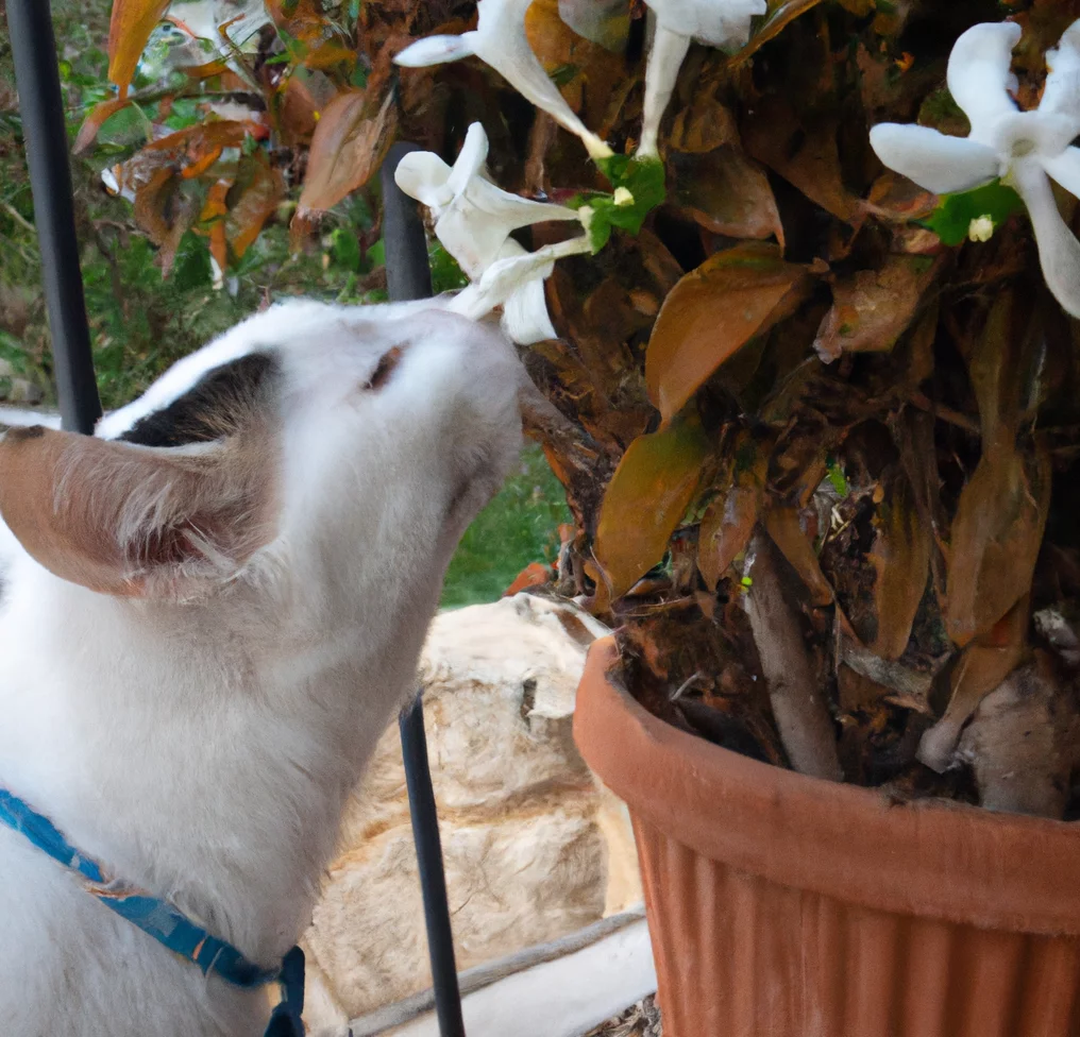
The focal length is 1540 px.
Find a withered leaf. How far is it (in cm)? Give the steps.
Position in the image: (897, 567)
Edges: (891, 659), (904, 477)
Apparent size = sqrt((904 - 891)^2 + (659 - 477)^2) = 182 px
Actual size: about 4.7 cm
Depth = focal length * actual size / apparent size = 1540 * 4.7 / 182 = 39.8 cm
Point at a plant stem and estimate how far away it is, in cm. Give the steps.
Position in the image: (788, 667)
Edges: (755, 533), (820, 777)
Apparent size = sqrt((820 - 755)^2 + (777 - 533)^2) = 253 px
Actual size: about 7.2 cm
Depth = focal length * actual size / apparent size = 1540 * 7.2 / 253 = 43.8 cm
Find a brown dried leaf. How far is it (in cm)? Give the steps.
Position in the image: (995, 539)
Edges: (964, 644), (1018, 453)
Apparent size = sqrt((1018 - 964)^2 + (644 - 453)^2) = 198 px
Actual size: about 4.8 cm
Depth = focal length * actual size / apparent size = 1540 * 4.8 / 198 = 37.3 cm
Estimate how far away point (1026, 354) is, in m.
0.360
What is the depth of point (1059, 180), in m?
0.302
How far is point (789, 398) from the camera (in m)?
0.373
